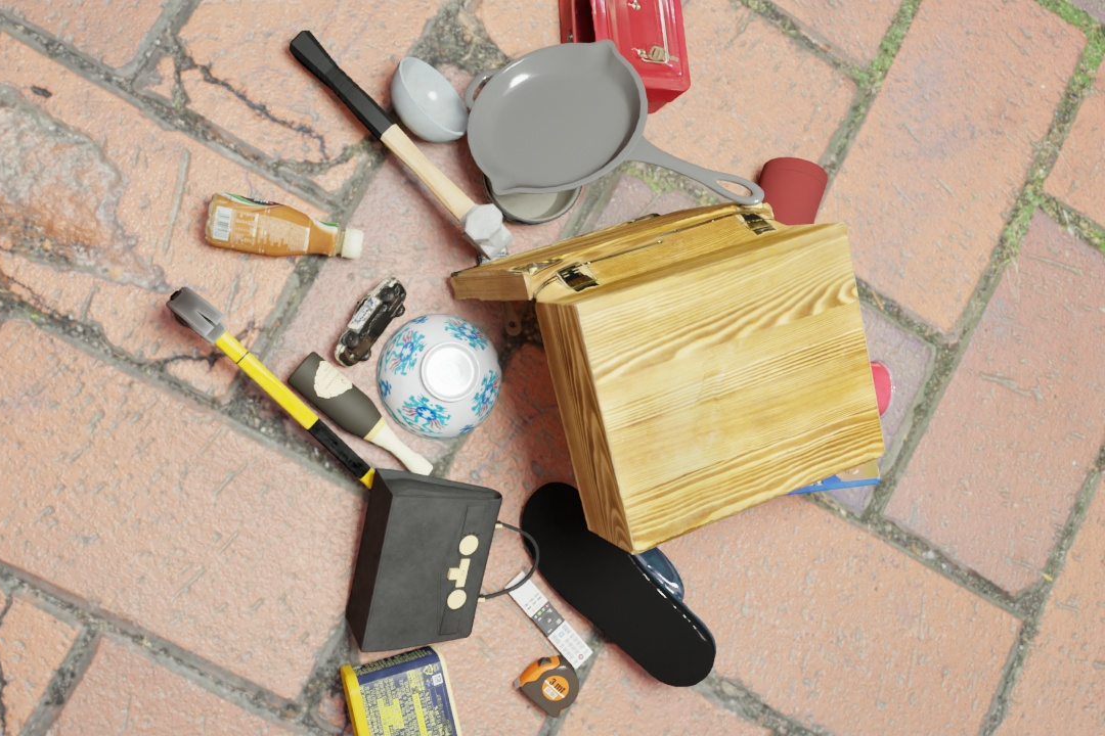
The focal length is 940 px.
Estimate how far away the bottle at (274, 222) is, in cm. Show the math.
Opposite edges: (207, 217), (361, 247)
True size ≈ 17.1 cm
Size in the image = √((361 − 207)² + (247 − 217)²) = 157 px
Distance = focal length × true size ÷ size in the image = 940 × 17.1 ÷ 157 = 102.4 cm
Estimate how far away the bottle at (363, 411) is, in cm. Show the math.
Opposite edges: (299, 364), (427, 475)
True size ≈ 18.5 cm
Size in the image = √((427 − 299)² + (475 − 364)²) = 169 px
Distance = focal length × true size ÷ size in the image = 940 × 18.5 ÷ 169 = 102.9 cm
